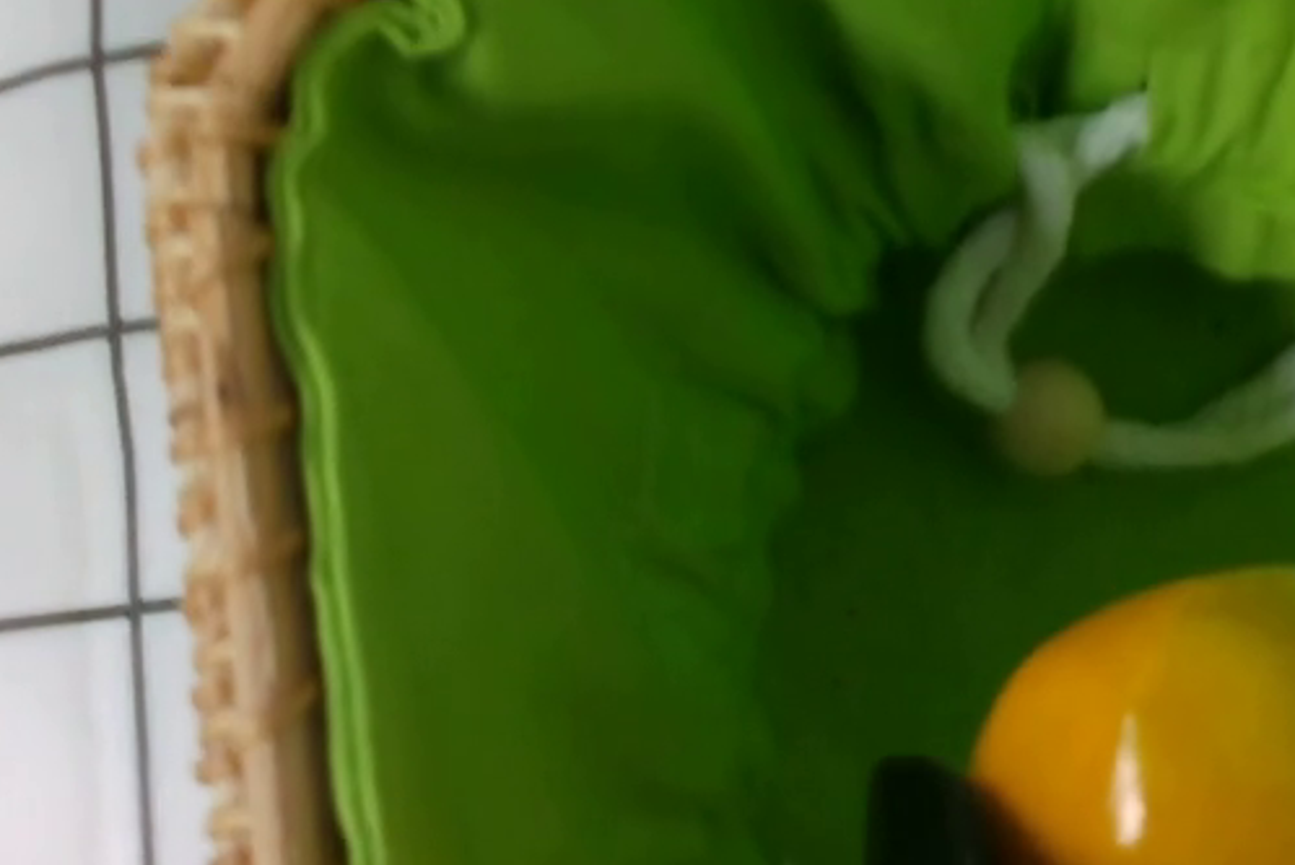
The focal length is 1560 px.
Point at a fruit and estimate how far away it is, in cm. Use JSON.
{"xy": [1246, 816], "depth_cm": 10.1}
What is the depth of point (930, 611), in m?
0.218
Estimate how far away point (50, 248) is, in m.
0.282
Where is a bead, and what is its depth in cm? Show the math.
Location: (1052, 416)
Opposite edges: (1026, 471), (1079, 370)
Span in the image = √((1079 - 1026)² + (471 - 370)²) = 114 px
Actual span ≈ 1.5 cm
Depth = focal length × actual span / span in the image = 1560 × 1.5 / 114 = 20.5 cm
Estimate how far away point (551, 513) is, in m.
0.151
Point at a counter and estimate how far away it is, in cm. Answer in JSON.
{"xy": [1, 453], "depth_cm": 28.1}
